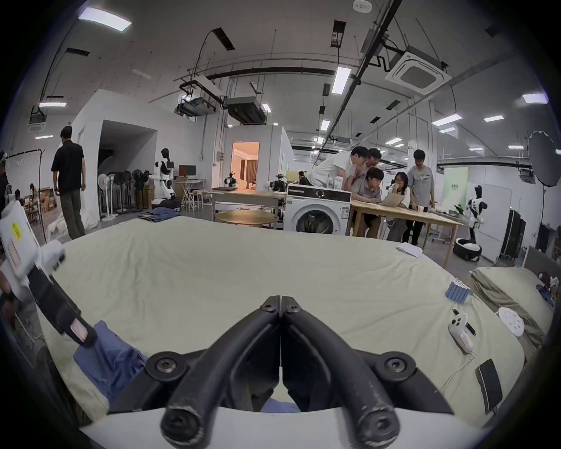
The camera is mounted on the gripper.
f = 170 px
What's the depth to the spot at x=197, y=116?

5.08 metres

I'd like to know how much farther the spot at x=250, y=185 is than the spot at x=197, y=114 from where the camera is.

1.96 metres

whats closer to the camera the spot at x=271, y=224 or the spot at x=409, y=130

the spot at x=271, y=224

What's the depth of the spot at x=257, y=163 in this frame?

6.14 metres

If I'm looking through this camera, how far away is the spot at x=239, y=172?

6.66 metres

